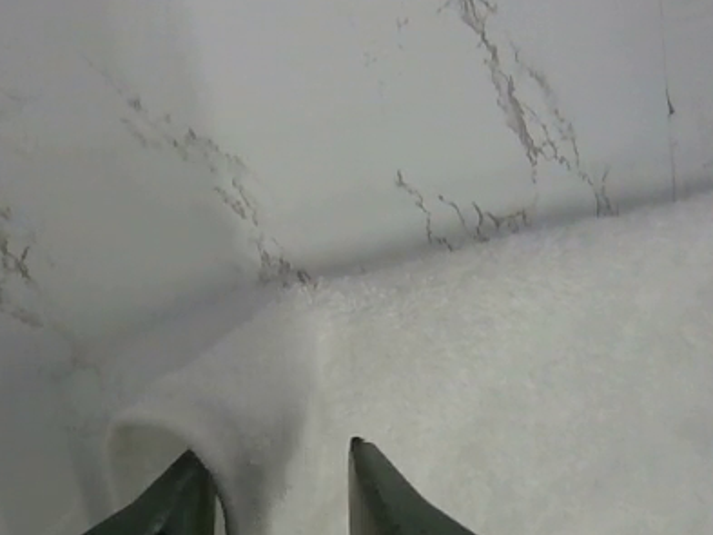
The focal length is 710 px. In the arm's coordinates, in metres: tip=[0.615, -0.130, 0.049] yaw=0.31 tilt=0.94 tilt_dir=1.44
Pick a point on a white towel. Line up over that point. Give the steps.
White towel: at (621, 392)
Where the gripper would land: (249, 446)
Gap right in the picture: about 0.139 m
Gap up in the picture: about 0.005 m
Picture right, in the arm's axes = (cos(yaw), sin(yaw)) = (cos(0.31), sin(0.31)) = (0.952, 0.305)
Picture up, in the arm's axes = (-sin(yaw), cos(yaw)) = (-0.305, 0.952)
Move = gap right * picture right + gap up * picture up = 0.139 * (0.952, 0.305) + 0.005 * (-0.305, 0.952) = (0.131, 0.047) m
Goal = tip + move = (0.615, -0.130) + (0.131, 0.047) = (0.746, -0.083) m
Distance to move = sqrt(0.131^2 + 0.047^2) = 0.139 m
Already lined up (within 0.02 m)? 0.139 >= 0.02, so no
